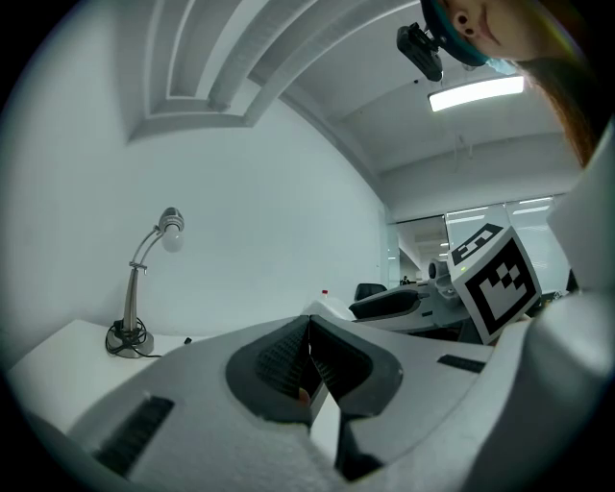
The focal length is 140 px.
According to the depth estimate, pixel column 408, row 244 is 412.6cm from the camera.
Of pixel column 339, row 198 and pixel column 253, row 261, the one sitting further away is pixel column 339, row 198.
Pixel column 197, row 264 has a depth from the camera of 49.6cm.
